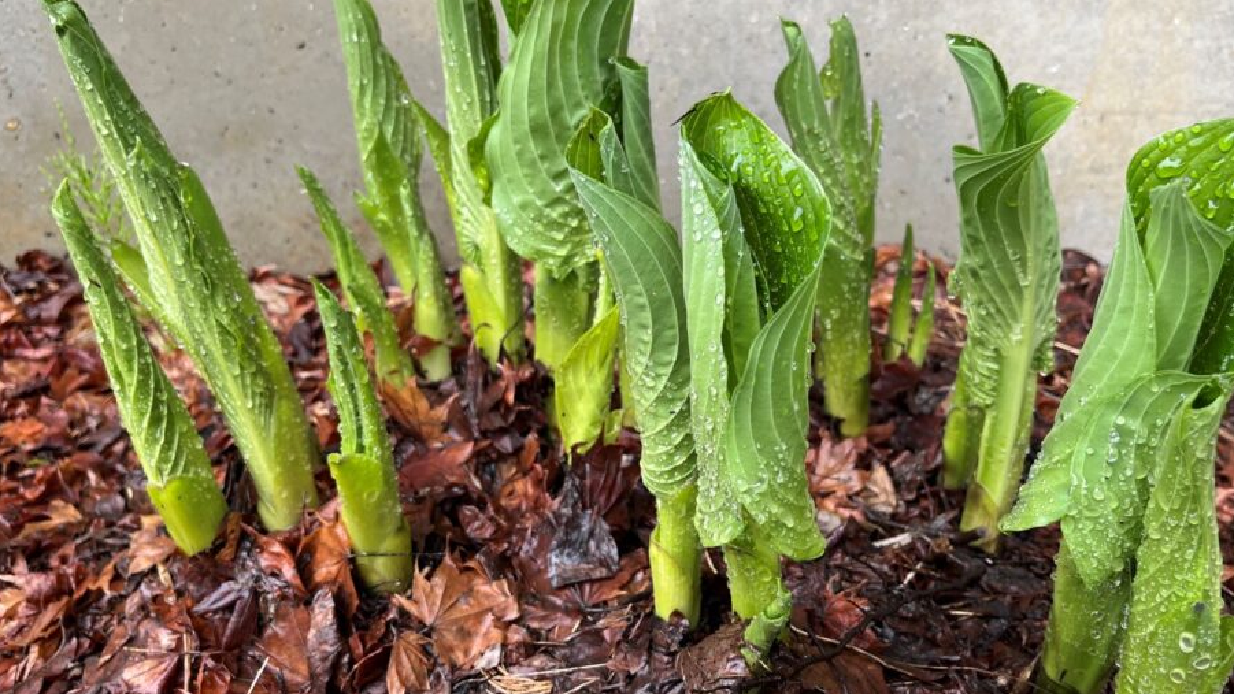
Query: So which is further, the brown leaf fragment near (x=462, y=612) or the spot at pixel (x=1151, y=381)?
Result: the brown leaf fragment near (x=462, y=612)
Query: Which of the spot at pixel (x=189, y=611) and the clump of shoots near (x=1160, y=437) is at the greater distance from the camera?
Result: the spot at pixel (x=189, y=611)
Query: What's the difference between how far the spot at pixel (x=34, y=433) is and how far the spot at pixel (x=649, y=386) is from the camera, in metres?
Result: around 0.218 m
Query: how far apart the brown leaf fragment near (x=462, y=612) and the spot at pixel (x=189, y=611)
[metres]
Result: around 0.105 m
